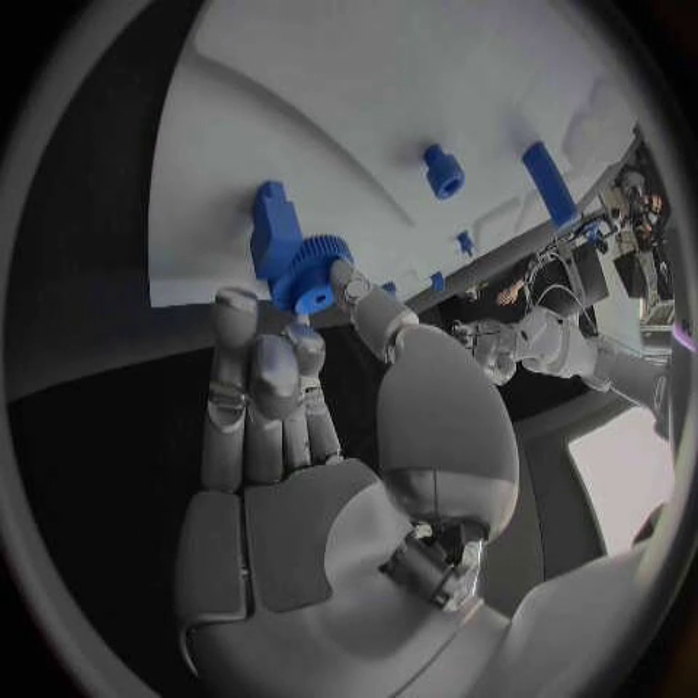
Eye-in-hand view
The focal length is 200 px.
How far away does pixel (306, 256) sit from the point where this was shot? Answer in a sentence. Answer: Along the camera's viewing axis, pixel (306, 256) is 10.2 cm out.
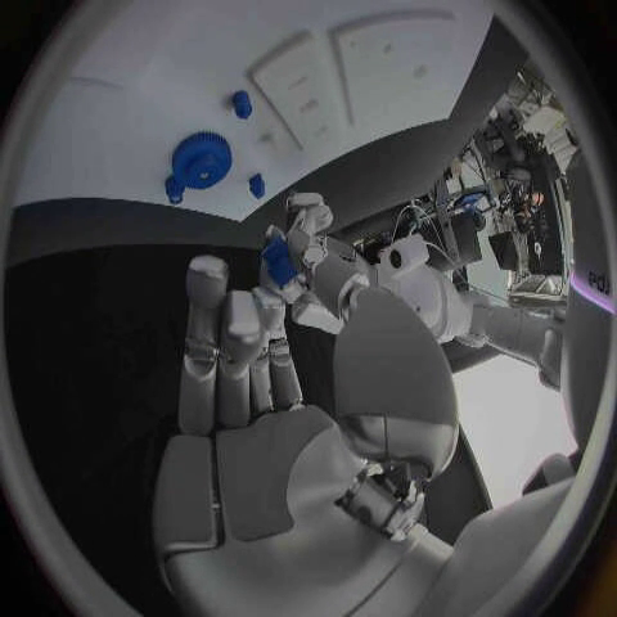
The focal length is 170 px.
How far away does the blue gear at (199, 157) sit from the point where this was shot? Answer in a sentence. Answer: Along the camera's viewing axis, the blue gear at (199, 157) is 11.9 cm out.
